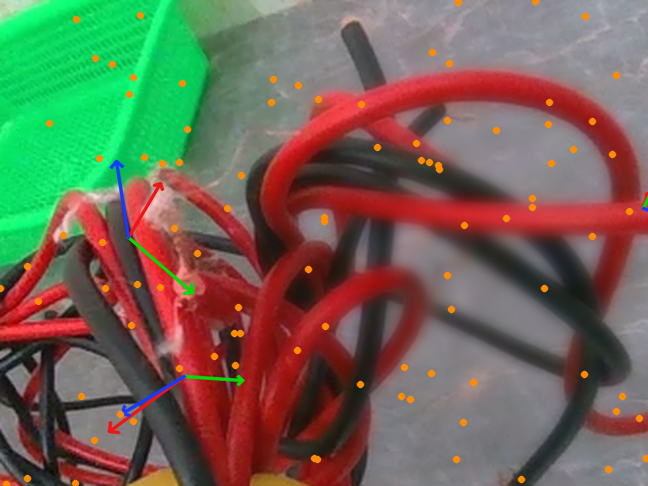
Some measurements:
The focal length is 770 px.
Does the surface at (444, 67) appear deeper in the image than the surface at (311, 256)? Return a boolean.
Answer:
True
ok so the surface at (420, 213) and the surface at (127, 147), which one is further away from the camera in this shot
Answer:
The surface at (127, 147).
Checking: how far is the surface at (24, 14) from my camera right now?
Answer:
70.0 centimeters.
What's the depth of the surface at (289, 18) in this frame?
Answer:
64.6 centimeters.
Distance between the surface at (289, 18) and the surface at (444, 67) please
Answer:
17.9 centimeters.
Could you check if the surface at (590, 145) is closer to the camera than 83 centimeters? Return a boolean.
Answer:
True
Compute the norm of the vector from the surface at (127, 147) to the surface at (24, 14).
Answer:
28.2 centimeters.
